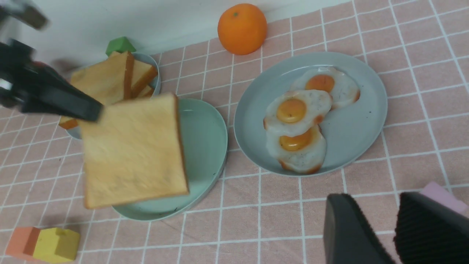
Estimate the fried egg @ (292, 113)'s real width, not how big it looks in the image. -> 7.6cm
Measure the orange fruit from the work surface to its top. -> 5.9cm
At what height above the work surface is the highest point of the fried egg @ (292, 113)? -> 2.2cm
